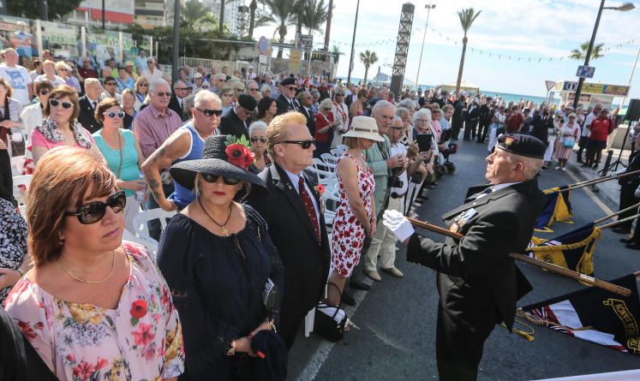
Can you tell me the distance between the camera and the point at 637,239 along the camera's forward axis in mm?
7408

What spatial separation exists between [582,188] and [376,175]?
30.5ft

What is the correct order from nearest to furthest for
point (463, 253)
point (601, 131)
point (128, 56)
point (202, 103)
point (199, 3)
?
point (463, 253)
point (202, 103)
point (601, 131)
point (128, 56)
point (199, 3)

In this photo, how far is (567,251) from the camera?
5896 mm

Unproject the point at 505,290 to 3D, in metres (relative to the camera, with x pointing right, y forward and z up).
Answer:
(1.12, 2.63, -0.62)

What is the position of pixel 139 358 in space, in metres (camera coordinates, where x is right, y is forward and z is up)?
(-0.69, 1.50, -0.64)

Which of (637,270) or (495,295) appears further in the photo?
(637,270)

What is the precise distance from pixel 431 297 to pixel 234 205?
3.34m

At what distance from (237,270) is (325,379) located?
167 cm

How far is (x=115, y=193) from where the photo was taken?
4.83ft

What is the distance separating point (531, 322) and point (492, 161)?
8.18ft

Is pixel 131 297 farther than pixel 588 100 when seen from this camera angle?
No

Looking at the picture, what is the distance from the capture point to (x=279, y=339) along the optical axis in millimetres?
2115

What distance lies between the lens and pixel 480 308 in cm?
259

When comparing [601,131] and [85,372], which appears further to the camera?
[601,131]

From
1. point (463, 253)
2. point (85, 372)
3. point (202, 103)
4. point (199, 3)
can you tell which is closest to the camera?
point (85, 372)

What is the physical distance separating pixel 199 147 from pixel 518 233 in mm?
2566

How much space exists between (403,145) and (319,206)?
121 inches

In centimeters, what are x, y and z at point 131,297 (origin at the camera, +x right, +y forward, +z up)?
(-71, 150, -40)

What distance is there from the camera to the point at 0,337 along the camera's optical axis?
3.30 ft

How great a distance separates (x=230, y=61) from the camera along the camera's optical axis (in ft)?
90.9

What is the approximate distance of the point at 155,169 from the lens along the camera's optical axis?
11.2 feet

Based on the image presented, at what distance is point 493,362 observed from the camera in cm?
377
